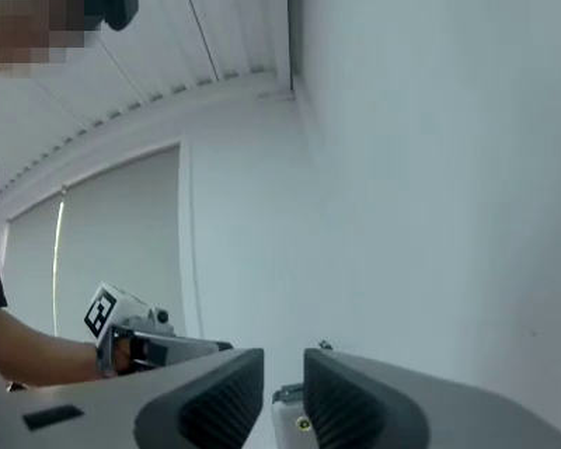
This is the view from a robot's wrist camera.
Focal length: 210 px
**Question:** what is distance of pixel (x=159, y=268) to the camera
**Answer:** Close to 4.8 feet.

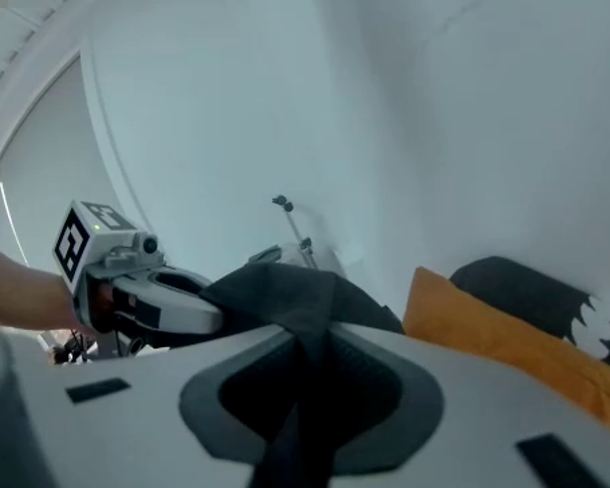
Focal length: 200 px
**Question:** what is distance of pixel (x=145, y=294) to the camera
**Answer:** Close to 0.5 feet.

